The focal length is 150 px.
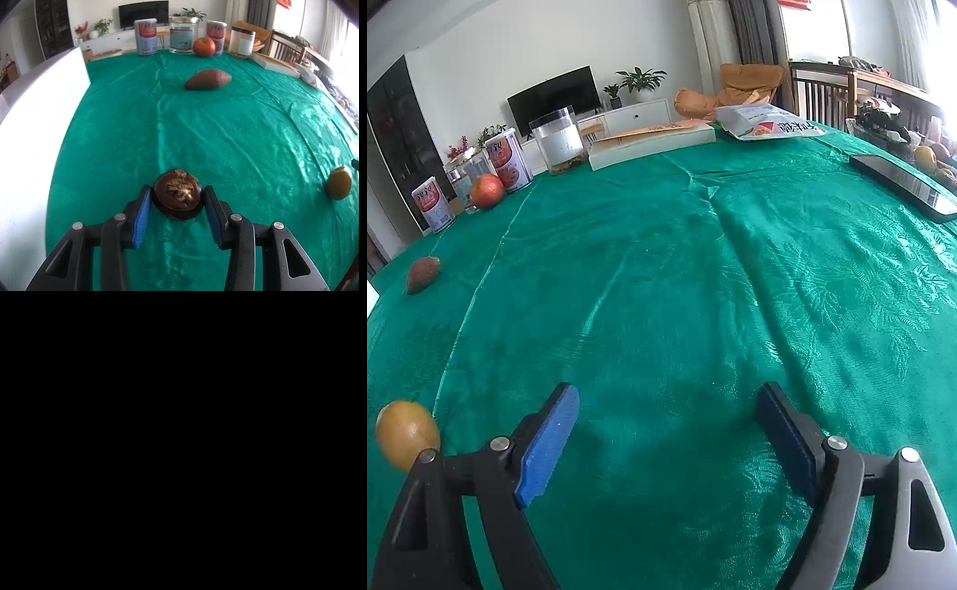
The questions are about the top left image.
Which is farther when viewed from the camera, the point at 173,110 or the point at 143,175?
the point at 173,110

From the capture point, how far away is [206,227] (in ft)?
0.362

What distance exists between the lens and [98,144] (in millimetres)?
163

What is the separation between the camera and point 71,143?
16.2cm

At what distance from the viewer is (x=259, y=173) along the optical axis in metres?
0.144

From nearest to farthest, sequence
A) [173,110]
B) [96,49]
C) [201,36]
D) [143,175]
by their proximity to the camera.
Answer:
[143,175] → [173,110] → [201,36] → [96,49]

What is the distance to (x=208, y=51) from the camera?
0.346 metres

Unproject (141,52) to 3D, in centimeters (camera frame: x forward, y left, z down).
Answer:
(36.4, 10.9, -27.5)

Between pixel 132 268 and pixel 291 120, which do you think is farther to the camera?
pixel 291 120

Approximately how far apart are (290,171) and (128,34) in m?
2.802

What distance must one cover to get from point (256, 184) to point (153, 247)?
0.384ft

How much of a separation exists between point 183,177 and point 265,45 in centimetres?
264.4

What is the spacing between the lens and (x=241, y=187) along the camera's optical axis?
13.5 centimetres

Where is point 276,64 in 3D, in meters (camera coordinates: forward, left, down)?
(0.370, -0.333, -0.281)

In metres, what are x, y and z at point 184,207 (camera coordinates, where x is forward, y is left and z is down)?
(0.098, -0.003, 0.044)

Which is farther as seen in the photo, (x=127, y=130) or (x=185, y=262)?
(x=127, y=130)

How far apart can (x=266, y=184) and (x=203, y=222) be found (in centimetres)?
8.1

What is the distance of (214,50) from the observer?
35.2cm

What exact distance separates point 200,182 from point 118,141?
0.106 metres

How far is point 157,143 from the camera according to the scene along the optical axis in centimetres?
16.6

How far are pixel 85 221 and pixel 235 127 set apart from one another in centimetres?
20.8

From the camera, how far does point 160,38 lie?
2.007m

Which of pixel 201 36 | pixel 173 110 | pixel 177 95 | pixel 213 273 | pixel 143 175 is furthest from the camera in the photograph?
pixel 201 36
